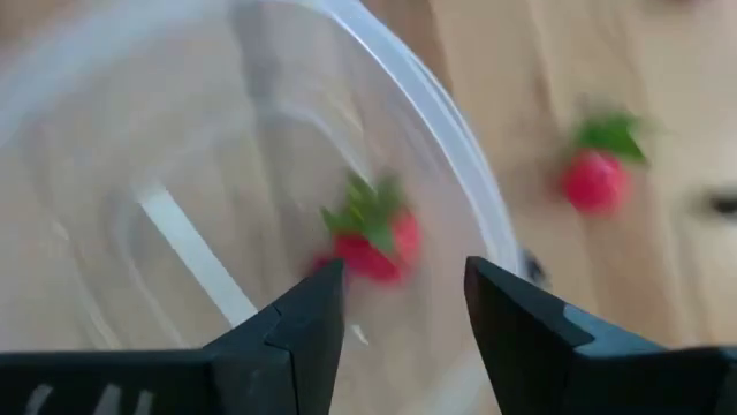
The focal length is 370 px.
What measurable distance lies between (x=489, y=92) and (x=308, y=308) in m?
0.130

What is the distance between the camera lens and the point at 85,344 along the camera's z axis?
0.510 feet

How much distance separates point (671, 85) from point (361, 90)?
5.56 inches

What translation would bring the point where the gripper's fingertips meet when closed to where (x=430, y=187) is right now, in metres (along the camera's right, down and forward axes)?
(0.012, -0.028, 0.052)

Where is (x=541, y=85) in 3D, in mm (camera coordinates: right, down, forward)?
(73, -55, 164)

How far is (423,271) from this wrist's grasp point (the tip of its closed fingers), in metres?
0.055

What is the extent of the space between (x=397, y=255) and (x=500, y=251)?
4.2cm

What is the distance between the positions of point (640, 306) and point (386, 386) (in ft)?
0.401

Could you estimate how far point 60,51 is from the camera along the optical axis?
0.496 feet

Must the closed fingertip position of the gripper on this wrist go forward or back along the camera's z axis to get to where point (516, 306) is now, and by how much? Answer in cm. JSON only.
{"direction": "back", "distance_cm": 3.5}

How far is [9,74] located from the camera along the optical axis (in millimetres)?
151

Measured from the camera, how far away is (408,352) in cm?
16.4

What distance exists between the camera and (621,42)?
0.166 metres

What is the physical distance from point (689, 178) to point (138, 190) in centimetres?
24.4

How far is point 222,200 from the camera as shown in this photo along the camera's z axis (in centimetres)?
15.7

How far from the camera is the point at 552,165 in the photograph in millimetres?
166

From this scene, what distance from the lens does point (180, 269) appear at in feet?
0.514

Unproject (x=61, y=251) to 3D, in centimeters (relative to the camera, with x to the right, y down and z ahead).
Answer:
(-13.2, 1.8, 15.4)

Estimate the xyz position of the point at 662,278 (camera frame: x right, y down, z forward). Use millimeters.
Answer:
(132, 32, 170)

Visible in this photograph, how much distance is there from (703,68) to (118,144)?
0.851ft

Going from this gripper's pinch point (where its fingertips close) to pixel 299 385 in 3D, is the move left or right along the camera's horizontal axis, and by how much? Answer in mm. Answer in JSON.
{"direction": "left", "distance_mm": 24}

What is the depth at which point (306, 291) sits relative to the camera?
82mm
